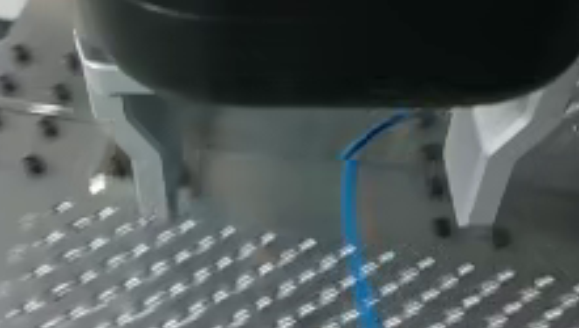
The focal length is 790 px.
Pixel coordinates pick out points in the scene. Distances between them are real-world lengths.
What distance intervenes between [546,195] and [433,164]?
0.212 ft

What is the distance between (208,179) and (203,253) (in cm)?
5.1

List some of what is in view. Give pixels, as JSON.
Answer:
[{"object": "cable", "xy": [365, 284]}]

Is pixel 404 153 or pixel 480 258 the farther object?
pixel 404 153

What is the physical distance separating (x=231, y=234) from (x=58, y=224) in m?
0.083

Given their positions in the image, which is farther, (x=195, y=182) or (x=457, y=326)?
(x=195, y=182)

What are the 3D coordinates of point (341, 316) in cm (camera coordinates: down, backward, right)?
(7.0, -36.7, 2.4)

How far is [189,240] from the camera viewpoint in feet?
1.259

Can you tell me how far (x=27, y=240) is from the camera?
0.367 metres

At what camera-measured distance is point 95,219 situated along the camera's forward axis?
0.383 metres

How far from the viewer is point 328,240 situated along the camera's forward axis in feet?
1.313

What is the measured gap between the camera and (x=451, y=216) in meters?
0.427

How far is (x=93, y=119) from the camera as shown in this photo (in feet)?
1.430

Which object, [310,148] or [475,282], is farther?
[310,148]

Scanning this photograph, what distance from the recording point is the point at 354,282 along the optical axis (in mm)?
383

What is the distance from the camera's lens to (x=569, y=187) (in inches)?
18.18

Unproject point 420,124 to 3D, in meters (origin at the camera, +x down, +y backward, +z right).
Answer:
(-0.024, -0.480, 0.078)

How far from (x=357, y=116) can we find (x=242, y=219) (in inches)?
4.51
